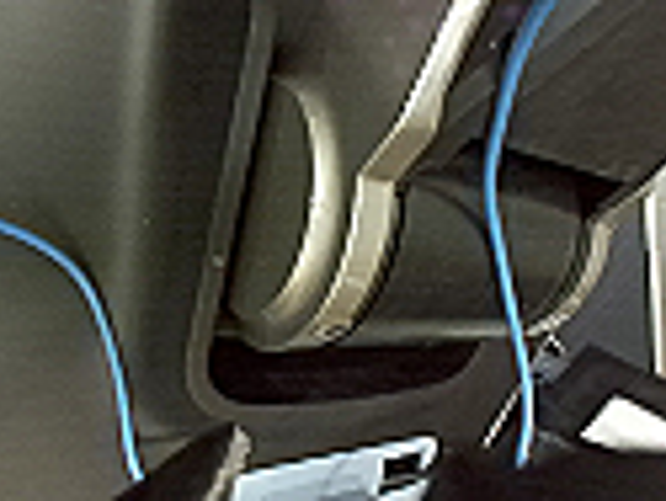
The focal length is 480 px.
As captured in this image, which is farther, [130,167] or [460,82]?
[130,167]

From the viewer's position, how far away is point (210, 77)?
18.7cm

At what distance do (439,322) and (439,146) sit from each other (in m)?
0.081

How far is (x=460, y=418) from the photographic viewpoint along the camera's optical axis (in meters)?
0.369

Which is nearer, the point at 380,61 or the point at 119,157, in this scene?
the point at 380,61

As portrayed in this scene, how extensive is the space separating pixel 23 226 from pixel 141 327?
6.3 centimetres

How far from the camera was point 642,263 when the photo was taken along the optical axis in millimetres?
1210

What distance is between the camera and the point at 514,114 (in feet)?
0.515

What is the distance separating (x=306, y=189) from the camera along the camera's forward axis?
166mm

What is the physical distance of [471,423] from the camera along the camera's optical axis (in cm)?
38.1

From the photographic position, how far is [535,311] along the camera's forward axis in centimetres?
23.6

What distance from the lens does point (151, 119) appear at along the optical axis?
0.196 meters

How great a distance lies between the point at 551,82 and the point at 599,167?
6.7 centimetres

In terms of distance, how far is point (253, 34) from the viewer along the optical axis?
17.7 centimetres

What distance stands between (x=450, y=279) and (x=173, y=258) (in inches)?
4.49

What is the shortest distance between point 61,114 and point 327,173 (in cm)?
11.0

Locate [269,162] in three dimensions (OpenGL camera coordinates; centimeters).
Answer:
(-2.5, 3.4, -18.7)

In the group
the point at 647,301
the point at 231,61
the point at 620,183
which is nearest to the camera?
the point at 231,61

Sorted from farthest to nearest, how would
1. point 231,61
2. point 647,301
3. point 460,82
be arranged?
point 647,301
point 231,61
point 460,82

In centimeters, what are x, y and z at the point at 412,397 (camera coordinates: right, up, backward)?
(4.8, -9.0, -29.2)

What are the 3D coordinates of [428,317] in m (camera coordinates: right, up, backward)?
(0.039, -0.027, -0.197)

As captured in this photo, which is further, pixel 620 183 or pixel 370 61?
pixel 620 183
